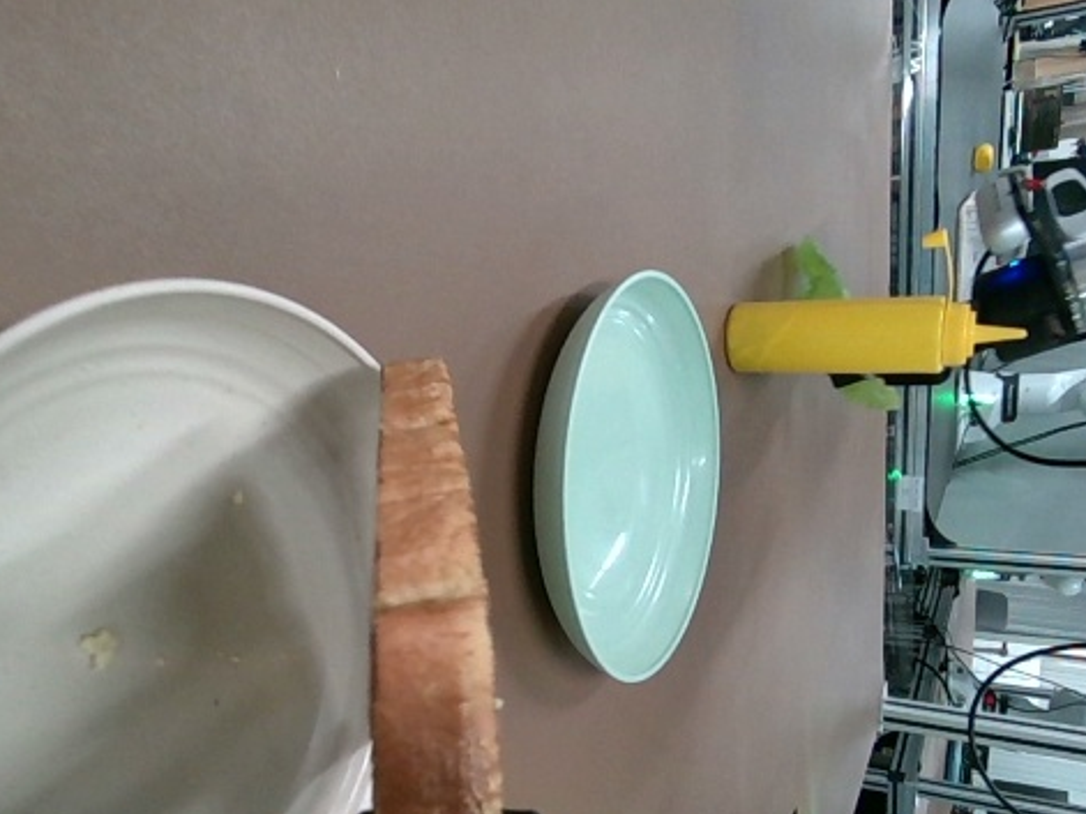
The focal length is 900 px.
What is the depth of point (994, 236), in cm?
61.2
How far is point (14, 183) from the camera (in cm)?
19.9
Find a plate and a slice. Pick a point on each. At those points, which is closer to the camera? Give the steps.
Plate: at (10, 722), depth ~ 18.7 cm
Slice: at (434, 699), depth ~ 12.4 cm
Comparison: 12.4 < 18.7
Closer to the camera: slice
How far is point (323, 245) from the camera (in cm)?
28.3
